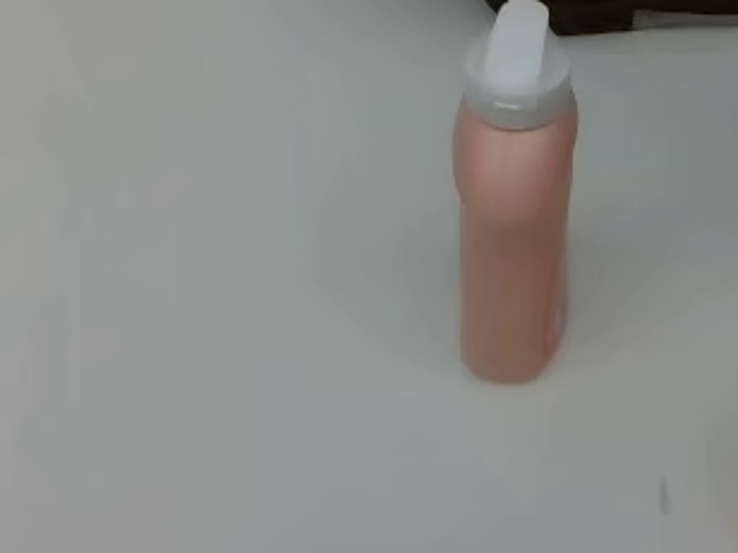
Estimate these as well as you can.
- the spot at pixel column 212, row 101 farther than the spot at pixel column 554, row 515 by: 11.1 cm
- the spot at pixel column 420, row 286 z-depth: 45.6 cm
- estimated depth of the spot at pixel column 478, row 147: 36.7 cm
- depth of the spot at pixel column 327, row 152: 49.5 cm
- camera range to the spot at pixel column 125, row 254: 47.1 cm
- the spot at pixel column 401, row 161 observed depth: 49.1 cm
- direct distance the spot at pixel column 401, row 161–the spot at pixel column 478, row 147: 12.5 cm
